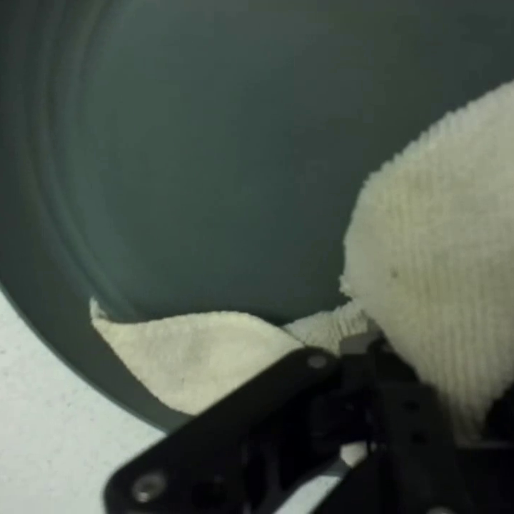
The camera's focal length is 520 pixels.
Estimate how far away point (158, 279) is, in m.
0.224
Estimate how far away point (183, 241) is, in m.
0.216
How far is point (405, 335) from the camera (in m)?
0.124
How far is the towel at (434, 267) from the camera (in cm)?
12.2
